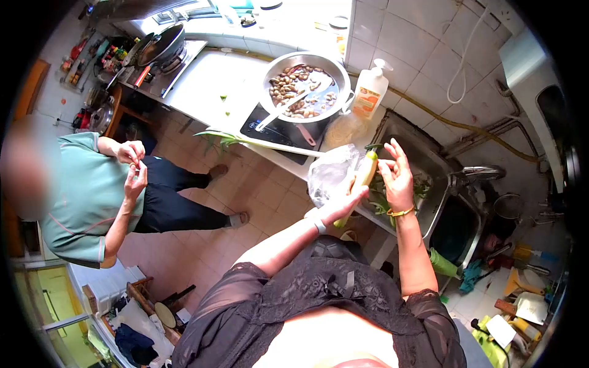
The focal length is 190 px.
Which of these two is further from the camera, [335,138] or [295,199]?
[295,199]

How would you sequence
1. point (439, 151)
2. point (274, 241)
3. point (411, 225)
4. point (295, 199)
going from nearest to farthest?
point (411, 225) < point (274, 241) < point (439, 151) < point (295, 199)

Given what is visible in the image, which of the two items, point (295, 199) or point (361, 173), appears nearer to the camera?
point (361, 173)

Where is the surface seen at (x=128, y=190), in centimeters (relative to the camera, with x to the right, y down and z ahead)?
(-51.7, -1.5, 42.3)

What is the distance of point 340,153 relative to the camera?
55.5cm

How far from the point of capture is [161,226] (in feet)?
2.239

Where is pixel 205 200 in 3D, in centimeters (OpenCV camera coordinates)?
(-76.9, 4.7, 154.8)

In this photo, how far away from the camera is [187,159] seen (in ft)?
5.347

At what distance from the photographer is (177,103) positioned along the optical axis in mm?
807

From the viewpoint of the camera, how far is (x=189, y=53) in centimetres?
74.3

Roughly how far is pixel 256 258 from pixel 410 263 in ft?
1.141

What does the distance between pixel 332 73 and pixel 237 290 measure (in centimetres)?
75.8

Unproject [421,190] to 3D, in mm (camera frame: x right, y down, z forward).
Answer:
(658, -22, 799)

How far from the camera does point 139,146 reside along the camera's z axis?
43.8cm

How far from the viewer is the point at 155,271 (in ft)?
5.246

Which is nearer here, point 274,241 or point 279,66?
point 274,241

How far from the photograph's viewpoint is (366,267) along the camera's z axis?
32.7 cm

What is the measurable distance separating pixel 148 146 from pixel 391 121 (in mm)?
2235

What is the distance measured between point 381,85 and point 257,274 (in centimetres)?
63.1

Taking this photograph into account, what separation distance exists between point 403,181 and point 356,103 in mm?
403

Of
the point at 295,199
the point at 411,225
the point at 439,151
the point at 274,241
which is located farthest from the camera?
the point at 295,199

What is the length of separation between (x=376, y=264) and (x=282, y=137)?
38.87 inches

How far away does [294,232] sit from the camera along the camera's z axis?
423mm
